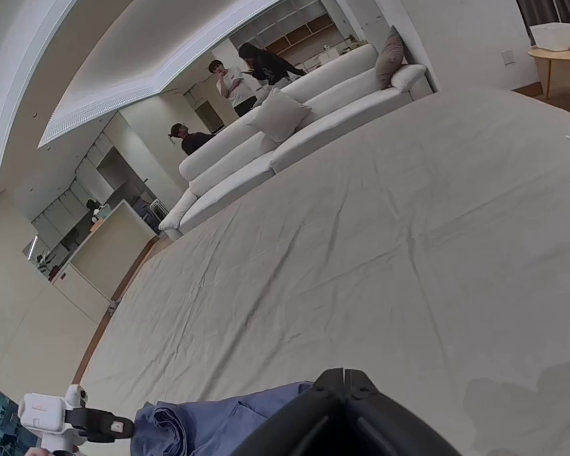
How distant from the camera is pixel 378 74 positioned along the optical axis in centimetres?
183.3

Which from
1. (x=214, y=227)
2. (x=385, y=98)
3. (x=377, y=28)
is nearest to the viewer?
(x=214, y=227)

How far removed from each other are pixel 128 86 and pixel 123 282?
11.882ft

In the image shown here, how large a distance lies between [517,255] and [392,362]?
0.214m

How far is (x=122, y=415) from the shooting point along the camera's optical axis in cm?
55.1

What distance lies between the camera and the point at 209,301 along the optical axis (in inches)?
26.52

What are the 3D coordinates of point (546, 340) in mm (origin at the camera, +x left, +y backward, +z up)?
(-260, -176, -111)

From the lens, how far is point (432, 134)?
2.109 ft

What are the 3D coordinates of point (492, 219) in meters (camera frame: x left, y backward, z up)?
(-0.301, -0.330, 0.020)

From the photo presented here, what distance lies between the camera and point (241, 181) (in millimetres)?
2266

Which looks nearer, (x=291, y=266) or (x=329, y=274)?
(x=329, y=274)

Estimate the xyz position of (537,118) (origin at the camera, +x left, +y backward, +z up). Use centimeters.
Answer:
(-54.6, -41.6, 27.3)

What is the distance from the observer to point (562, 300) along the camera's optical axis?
0.615ft

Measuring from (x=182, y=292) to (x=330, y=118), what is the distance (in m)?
1.714

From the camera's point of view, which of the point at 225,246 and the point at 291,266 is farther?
the point at 225,246

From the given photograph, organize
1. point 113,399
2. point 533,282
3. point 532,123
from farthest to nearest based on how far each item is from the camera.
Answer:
point 113,399, point 532,123, point 533,282

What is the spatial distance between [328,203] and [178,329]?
1.651ft

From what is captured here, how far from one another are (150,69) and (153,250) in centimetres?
351.5

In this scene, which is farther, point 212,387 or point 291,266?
point 291,266

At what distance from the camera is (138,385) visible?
1.994 feet

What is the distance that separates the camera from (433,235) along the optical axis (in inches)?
15.19

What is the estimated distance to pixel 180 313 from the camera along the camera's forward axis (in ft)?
2.406

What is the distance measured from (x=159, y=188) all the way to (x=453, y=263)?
18.959 ft
